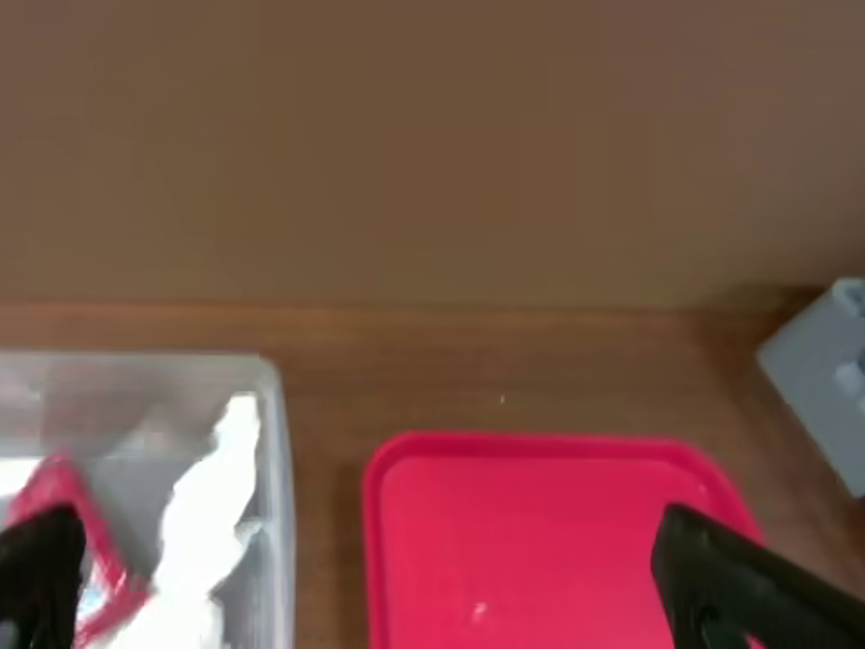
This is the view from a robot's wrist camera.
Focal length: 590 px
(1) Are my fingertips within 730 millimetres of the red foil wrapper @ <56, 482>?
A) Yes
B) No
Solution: A
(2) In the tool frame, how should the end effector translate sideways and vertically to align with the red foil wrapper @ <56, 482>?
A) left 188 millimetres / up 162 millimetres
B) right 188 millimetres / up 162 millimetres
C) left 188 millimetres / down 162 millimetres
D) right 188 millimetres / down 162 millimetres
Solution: C
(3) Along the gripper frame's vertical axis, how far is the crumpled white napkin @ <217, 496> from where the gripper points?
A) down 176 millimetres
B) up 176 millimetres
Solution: A
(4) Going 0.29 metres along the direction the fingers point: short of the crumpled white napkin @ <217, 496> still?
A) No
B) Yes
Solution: A
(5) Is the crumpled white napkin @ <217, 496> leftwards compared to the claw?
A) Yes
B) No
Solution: A
